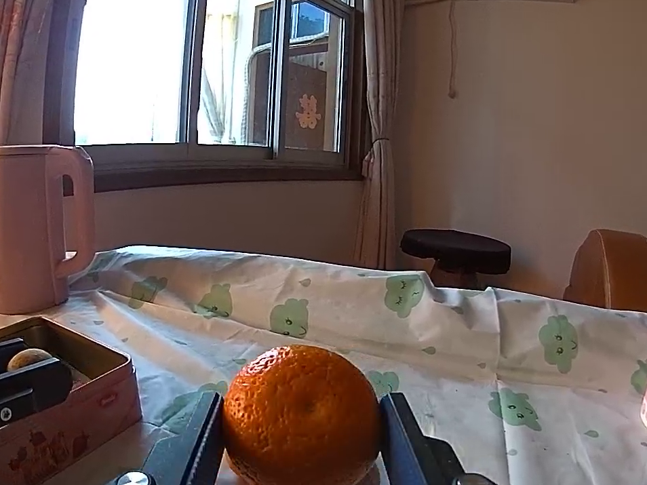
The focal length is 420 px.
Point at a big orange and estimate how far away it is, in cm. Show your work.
Position in the image: (300, 410)
Edges: (224, 424), (380, 424)
Apparent size = 380 − 224 = 156 px
True size ≈ 4.1 cm
Distance = focal length × true size / apparent size = 420 × 4.1 / 156 = 11.0 cm
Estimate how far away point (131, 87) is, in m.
1.29
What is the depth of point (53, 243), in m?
0.47
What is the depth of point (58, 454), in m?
0.22
